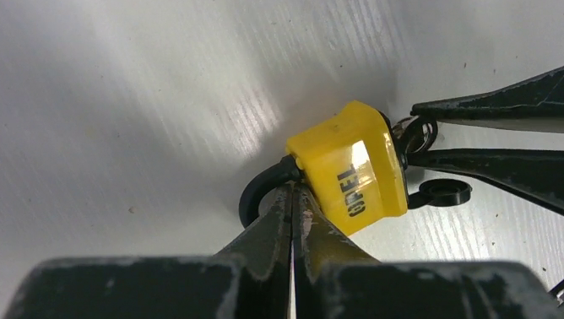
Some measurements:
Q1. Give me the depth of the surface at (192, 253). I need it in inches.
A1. 6 inches.

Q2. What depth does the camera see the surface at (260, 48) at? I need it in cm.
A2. 14 centimeters.

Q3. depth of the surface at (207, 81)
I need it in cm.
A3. 14 centimeters.

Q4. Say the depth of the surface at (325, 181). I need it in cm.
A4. 13 centimeters.

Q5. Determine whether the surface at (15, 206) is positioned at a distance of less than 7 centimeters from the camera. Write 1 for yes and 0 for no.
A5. 0

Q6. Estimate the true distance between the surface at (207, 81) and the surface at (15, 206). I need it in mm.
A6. 76 millimeters.

